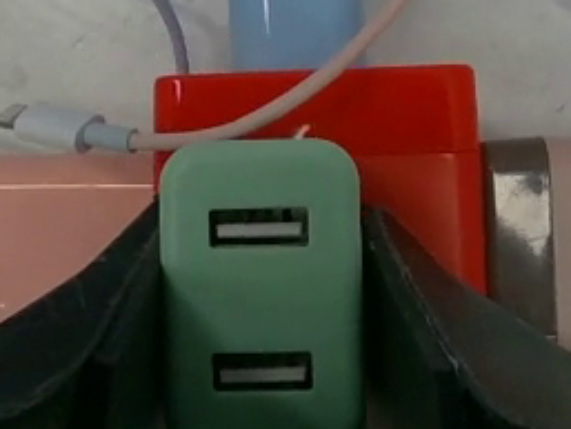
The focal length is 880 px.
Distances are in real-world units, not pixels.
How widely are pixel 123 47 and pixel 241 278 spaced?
0.119 metres

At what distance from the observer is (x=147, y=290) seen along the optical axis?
0.109 meters

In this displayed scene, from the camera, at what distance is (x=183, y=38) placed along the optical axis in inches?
8.38

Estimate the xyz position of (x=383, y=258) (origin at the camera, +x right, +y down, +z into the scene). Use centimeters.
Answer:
(1.3, 0.6, 11.7)

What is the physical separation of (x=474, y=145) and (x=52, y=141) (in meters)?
0.109

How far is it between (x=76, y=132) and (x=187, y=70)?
0.031 metres

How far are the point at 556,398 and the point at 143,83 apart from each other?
16.0 cm

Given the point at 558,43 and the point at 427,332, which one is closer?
the point at 427,332

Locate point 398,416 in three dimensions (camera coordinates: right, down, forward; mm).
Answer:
(13, 23, 104)

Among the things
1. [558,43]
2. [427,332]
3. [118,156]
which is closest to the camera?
[427,332]

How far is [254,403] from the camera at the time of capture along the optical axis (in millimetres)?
113

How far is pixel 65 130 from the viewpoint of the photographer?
21.3cm

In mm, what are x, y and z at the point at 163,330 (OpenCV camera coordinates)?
(-16, 15, 120)

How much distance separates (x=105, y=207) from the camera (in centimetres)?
17.7

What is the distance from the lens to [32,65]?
0.707 feet

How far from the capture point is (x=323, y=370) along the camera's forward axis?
0.368ft

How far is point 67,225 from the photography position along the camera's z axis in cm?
17.8

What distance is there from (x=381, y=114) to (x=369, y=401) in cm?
5.0

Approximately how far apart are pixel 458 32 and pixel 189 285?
123 mm

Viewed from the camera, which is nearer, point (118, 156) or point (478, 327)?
point (478, 327)

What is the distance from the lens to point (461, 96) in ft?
0.501

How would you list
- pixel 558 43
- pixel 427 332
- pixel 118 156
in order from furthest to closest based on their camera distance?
pixel 558 43 > pixel 118 156 > pixel 427 332
